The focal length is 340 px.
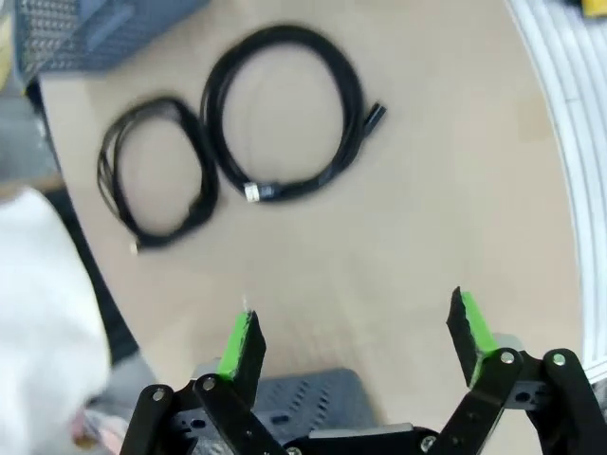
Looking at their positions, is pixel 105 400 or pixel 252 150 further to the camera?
pixel 105 400

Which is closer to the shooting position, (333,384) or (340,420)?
(340,420)

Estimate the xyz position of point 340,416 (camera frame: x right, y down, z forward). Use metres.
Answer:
(0.036, 0.181, 0.305)

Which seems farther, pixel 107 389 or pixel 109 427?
pixel 107 389

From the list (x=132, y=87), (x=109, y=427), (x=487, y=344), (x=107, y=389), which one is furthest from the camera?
(x=107, y=389)

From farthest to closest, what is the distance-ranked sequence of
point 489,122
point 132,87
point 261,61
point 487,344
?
1. point 132,87
2. point 261,61
3. point 489,122
4. point 487,344

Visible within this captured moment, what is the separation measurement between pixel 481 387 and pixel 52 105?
583 millimetres

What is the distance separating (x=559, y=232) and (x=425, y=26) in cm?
24.5

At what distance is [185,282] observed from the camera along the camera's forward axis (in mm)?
410

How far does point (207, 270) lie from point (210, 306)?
49 mm

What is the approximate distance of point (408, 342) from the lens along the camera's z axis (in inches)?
14.14

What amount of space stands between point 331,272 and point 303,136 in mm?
142

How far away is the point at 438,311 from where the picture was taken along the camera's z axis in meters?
0.340

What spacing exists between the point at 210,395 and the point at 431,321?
308 mm

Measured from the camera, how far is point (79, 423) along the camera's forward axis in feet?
6.574

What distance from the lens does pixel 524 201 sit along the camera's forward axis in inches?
11.39

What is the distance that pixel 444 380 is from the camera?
1.185 ft

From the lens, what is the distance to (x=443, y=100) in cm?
28.5

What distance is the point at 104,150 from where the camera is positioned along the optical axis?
360mm

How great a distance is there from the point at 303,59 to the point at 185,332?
1.201 ft

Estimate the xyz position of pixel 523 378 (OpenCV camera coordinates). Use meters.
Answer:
(0.064, 0.043, 0.080)

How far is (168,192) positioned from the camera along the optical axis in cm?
38.1

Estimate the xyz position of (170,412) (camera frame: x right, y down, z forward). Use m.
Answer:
(-0.039, 0.053, 0.086)
